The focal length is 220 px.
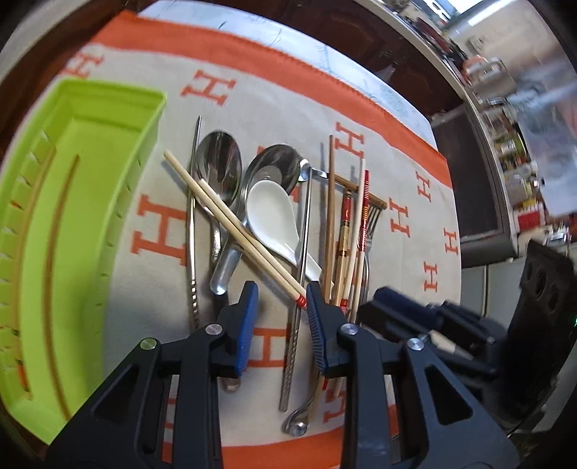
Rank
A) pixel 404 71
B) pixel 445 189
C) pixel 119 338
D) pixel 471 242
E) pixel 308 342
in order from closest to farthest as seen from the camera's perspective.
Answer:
pixel 119 338 → pixel 308 342 → pixel 445 189 → pixel 471 242 → pixel 404 71

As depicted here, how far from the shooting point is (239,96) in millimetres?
198

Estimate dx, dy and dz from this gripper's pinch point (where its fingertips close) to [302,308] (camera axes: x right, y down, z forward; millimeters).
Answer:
(16, 30, 36)

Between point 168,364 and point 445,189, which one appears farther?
point 445,189

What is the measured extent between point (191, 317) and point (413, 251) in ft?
0.90

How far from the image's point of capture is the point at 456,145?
0.65 m

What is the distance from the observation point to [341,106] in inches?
10.32

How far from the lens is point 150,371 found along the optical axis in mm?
51

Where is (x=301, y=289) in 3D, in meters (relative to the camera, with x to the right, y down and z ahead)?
(0.014, 0.048, 0.165)

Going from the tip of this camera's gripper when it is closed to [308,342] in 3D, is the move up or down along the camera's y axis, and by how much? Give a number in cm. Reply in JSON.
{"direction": "down", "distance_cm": 6.7}

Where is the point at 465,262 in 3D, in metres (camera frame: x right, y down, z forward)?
(0.629, 0.123, 0.568)

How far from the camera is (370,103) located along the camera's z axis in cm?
30.1

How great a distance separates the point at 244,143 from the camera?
190 millimetres

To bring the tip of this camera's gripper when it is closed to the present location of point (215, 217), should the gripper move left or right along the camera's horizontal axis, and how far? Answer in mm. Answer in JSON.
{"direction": "left", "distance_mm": 48}

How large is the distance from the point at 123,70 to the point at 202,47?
0.10 metres

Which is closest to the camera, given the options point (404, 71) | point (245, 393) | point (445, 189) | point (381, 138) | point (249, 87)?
point (245, 393)

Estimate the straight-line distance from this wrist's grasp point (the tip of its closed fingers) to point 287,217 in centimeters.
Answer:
6.4

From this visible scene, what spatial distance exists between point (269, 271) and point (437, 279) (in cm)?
29.0

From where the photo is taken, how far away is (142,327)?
0.408ft

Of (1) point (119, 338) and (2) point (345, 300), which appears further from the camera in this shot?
(2) point (345, 300)

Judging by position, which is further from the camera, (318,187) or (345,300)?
(318,187)

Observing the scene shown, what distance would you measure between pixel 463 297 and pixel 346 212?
0.67 metres

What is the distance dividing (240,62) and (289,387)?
34.5 centimetres

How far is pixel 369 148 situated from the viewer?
266mm

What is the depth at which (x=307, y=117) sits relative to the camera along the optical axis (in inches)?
9.02

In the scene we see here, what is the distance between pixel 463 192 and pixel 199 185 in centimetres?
86.1

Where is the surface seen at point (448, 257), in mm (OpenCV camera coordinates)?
(296, 55, 312)
